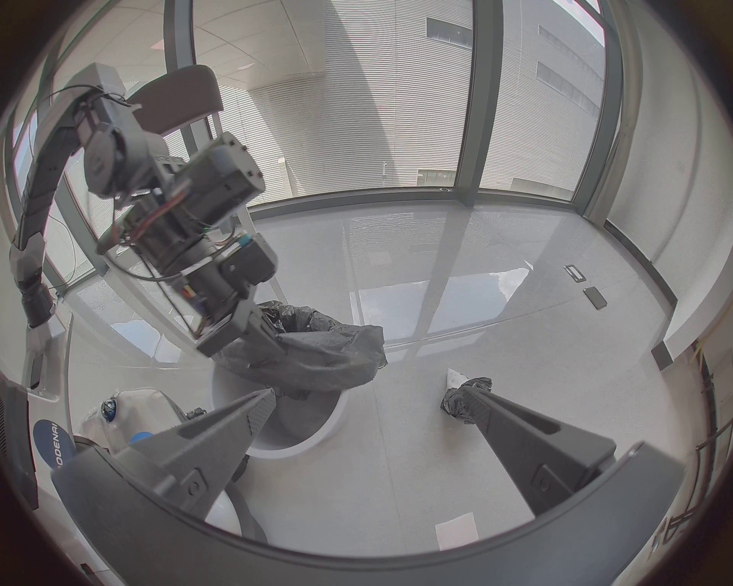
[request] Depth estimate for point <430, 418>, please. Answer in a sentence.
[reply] Along the camera's viewing axis, point <430, 418> is 38.0 cm out.
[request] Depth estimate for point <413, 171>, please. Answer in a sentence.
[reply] Along the camera's viewing axis, point <413, 171> is 100.8 cm out.
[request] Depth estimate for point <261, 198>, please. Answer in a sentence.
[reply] Along the camera's viewing axis, point <261, 198> is 97.6 cm out.
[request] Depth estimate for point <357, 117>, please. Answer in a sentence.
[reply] Along the camera's viewing axis, point <357, 117> is 76.2 cm out.
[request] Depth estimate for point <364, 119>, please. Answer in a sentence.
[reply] Along the camera's viewing axis, point <364, 119> is 77.2 cm out.
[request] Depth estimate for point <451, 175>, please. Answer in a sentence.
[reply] Along the camera's viewing axis, point <451, 175> is 104.4 cm out.
